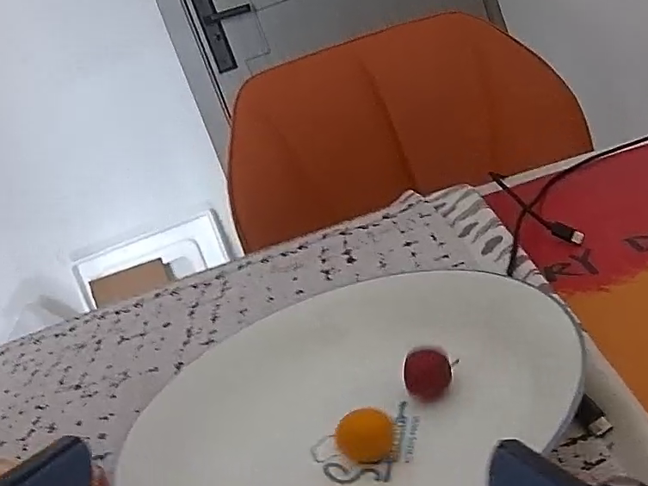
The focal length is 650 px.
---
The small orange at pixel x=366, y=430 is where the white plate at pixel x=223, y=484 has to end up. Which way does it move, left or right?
Right.
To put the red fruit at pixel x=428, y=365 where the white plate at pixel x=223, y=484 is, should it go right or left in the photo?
Left.
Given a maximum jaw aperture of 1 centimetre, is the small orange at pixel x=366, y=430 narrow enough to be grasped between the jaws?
Nope.
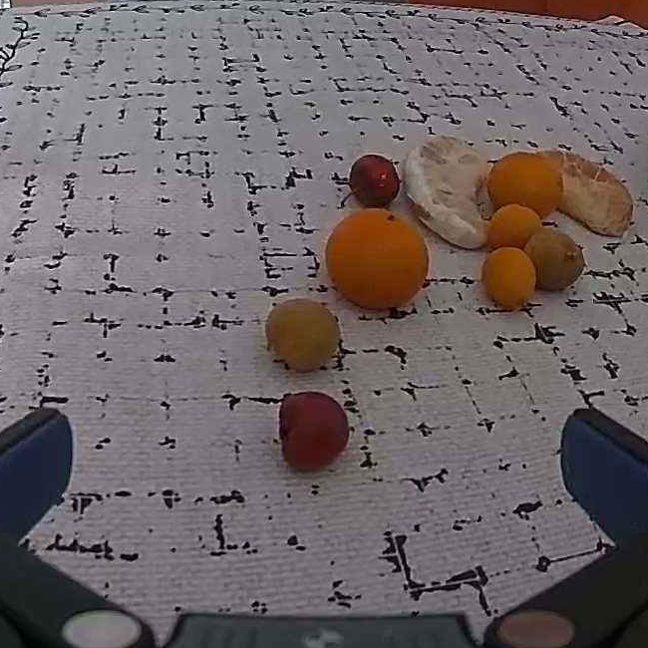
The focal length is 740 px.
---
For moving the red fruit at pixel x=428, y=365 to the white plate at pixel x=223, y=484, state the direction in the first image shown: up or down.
Down.
